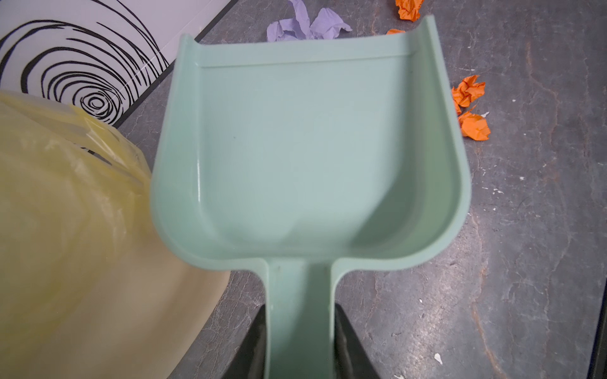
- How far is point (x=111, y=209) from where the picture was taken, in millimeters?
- 102 mm
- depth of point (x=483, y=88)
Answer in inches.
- 12.9 in
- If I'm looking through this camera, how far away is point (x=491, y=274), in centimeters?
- 26.3 cm
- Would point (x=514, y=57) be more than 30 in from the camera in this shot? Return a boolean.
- False
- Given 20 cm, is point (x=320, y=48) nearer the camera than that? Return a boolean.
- True
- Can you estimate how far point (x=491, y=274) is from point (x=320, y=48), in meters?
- 0.316 m
